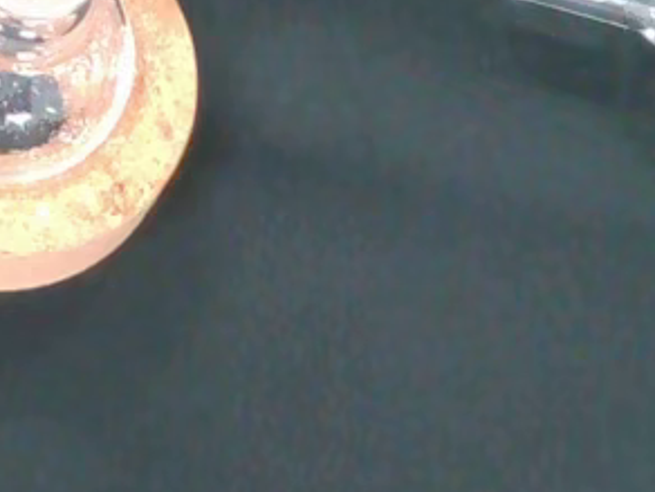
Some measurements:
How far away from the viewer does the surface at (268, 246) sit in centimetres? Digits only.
30.9

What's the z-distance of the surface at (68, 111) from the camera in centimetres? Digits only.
26.9

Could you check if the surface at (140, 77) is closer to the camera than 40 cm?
Yep.

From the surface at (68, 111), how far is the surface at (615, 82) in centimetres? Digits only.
14.8

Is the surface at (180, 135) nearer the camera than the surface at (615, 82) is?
Yep.

